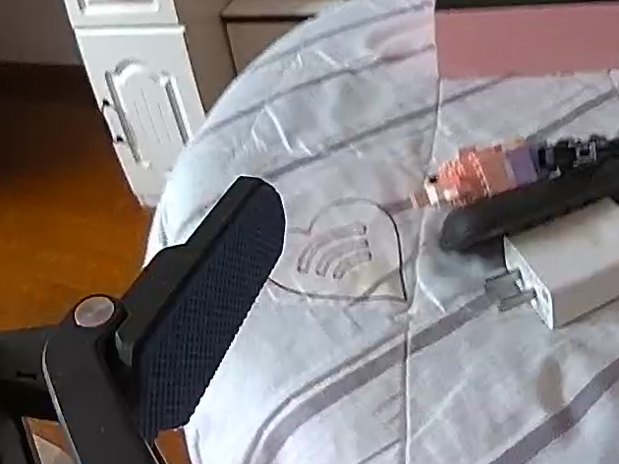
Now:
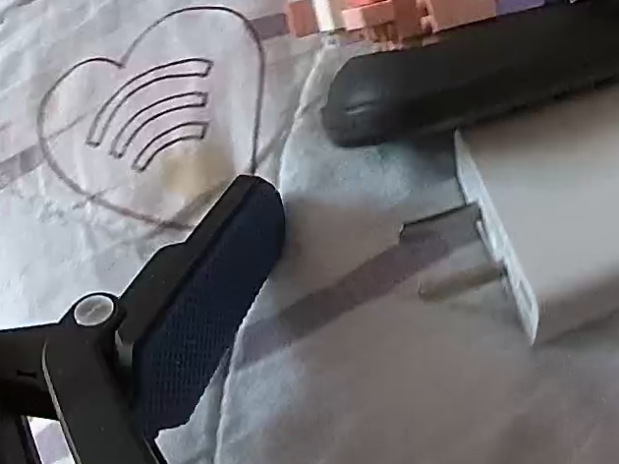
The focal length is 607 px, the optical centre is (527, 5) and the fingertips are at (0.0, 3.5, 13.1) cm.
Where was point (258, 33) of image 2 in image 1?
[388, 211]
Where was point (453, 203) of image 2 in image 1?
[506, 270]
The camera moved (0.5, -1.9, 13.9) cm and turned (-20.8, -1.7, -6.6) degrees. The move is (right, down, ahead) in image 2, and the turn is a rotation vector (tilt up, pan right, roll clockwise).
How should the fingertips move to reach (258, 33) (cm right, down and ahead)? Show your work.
Same point in image 1: (388, 211)
Lens distortion: large, but it mostly cancels out here
Corrected for the turn = (388, 211) rotated by (20.8, 1.7, 6.6) degrees = (404, -32)
Disparity in x = 404 - 258 = 146 px
Pixels from centre = 404 - 527 = -123 px
Depth = (focal length · move right - pixels from centre · move ahead) / disparity = (607 · 0.5 - (-123) · 13.9) / 146 = (303.5 - (-1709.7)) / 146 = 2013.2 / 146 = 13.8 cm
Right of the camera ≈ -6.6 cm
Down from the camera ≈ 0.7 cm
From the fingertips = (right, down, depth) - fingertips = (-6.6, 0.7, 13.8) - (0.0, 3.5, 13.1) = (-6.6, -2.8, 0.7) cm
Is that point where the fingertips would close? no
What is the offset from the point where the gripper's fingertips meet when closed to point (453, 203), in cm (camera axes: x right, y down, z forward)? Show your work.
Same point in image 1: (506, 270)
Lens distortion: too large to triangulate
Estimated depth ≈ 11.3 cm
Right of the camera ≈ -1.4 cm
Down from the camera ≈ 3.9 cm
From the fingertips = (right, down, depth) - fingertips = (-1.4, 3.9, 11.3) - (0.0, 3.5, 13.1) = (-1.4, 0.4, -1.8) cm
Is that point where the fingertips would close? yes
